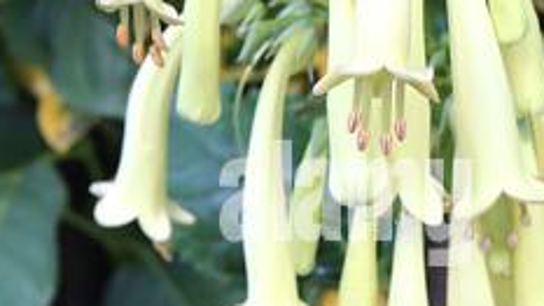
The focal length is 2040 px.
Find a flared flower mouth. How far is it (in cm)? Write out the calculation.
Location: (384, 94)
Edges: (314, 92), (437, 99)
Apparent size = sqrt((437 - 314)^2 + (99 - 92)^2) = 123 px
Actual size ≈ 1.5 cm
Distance = focal length * actual size / apparent size = 2040 * 1.5 / 123 = 24.9 cm
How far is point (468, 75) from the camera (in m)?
0.259
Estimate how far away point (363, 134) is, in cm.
25.3
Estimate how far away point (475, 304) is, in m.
0.274
